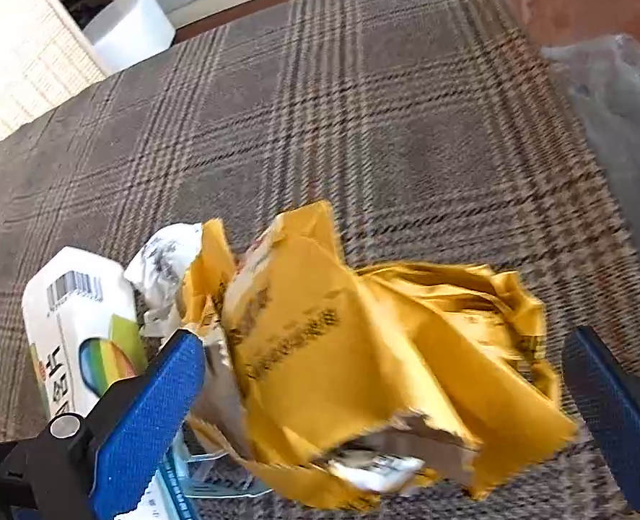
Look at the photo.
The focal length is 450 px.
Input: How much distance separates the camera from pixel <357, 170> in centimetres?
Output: 21.5
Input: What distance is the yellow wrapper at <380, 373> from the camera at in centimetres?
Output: 8.6
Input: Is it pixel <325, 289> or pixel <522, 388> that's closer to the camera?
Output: pixel <522, 388>
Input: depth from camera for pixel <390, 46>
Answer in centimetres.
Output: 25.6
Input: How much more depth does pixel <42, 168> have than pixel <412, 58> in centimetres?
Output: 13.0
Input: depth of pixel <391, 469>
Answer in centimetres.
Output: 9.6
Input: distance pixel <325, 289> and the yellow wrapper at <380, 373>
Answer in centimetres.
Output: 2.4
